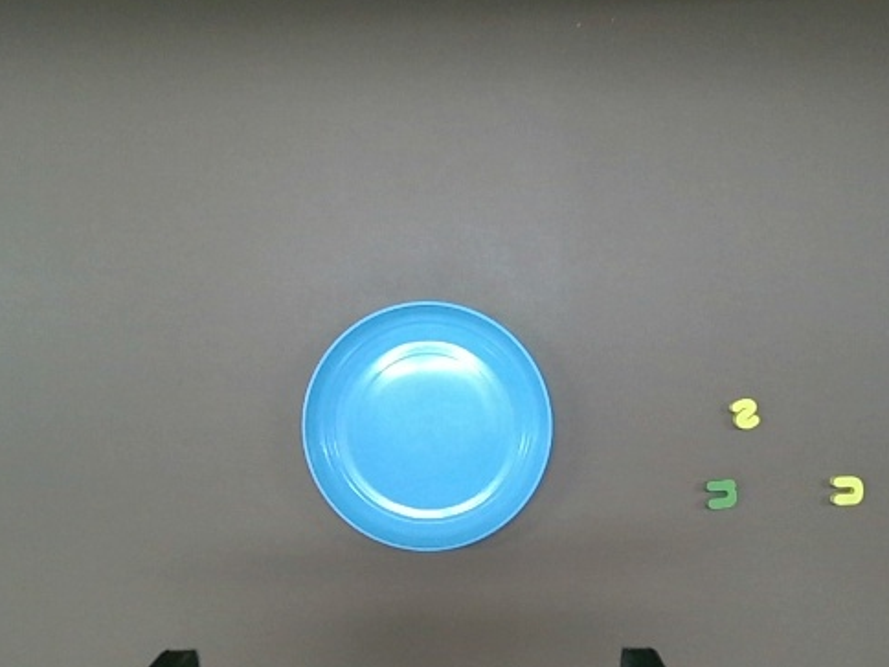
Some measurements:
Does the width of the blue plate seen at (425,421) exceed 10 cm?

yes

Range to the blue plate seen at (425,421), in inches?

22.9 in

